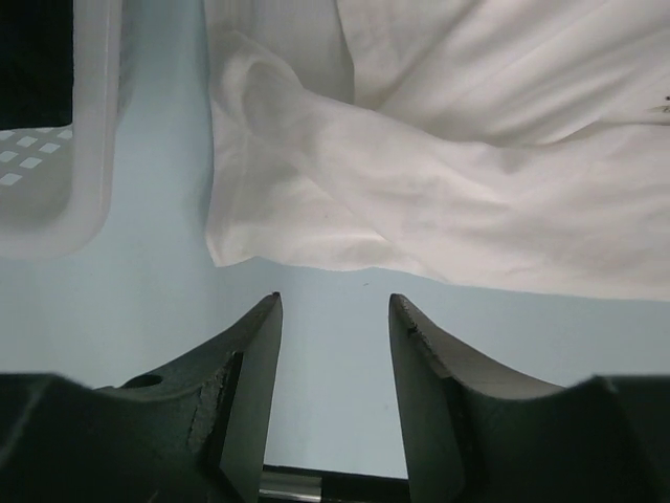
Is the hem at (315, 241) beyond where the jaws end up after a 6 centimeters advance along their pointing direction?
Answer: Yep.
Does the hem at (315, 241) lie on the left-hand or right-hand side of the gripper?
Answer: Left.
